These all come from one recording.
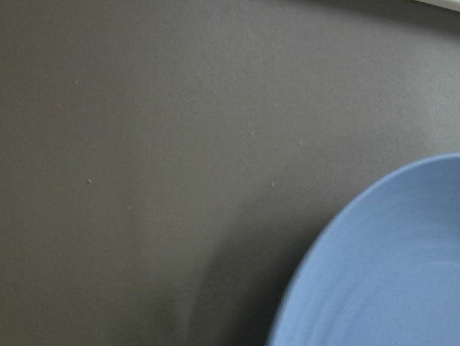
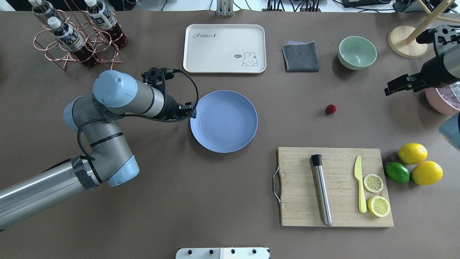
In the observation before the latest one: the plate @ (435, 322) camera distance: 22.1 cm
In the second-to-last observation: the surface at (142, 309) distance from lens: 17.7 cm
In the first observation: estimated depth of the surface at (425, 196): 21.9 cm
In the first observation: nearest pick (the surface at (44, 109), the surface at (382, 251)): the surface at (44, 109)
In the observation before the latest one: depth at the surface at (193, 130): 20.0 cm
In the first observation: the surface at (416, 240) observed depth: 22.3 cm
